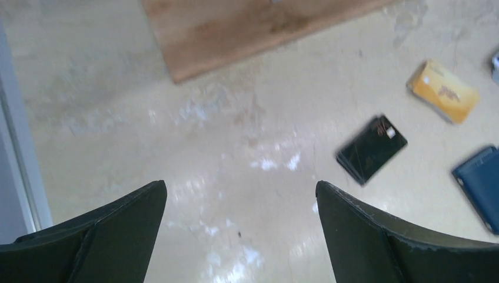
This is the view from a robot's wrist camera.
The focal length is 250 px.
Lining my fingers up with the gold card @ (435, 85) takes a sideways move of 27.4 cm to the right.
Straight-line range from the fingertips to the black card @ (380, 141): 27.4 cm.
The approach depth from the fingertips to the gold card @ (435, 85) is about 22.5 cm.
